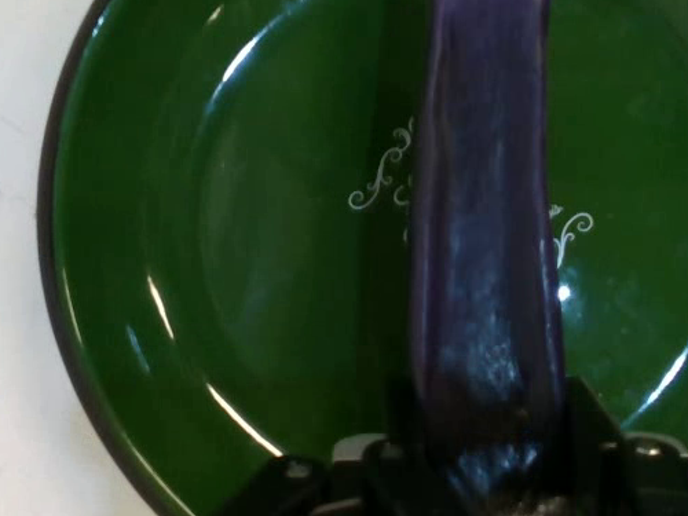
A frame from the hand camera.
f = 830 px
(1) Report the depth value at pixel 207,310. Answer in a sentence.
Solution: The distance between the lens and pixel 207,310 is 24.2 centimetres.
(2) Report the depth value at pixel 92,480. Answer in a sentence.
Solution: The distance between the lens and pixel 92,480 is 24.1 centimetres.
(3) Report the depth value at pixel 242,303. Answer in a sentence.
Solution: The distance between the lens and pixel 242,303 is 24.3 centimetres.
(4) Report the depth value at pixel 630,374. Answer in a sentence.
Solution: The distance between the lens and pixel 630,374 is 23.4 centimetres.
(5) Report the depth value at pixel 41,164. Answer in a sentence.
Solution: The distance between the lens and pixel 41,164 is 22.7 centimetres.
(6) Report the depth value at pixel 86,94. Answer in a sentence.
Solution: The distance between the lens and pixel 86,94 is 22.7 centimetres.
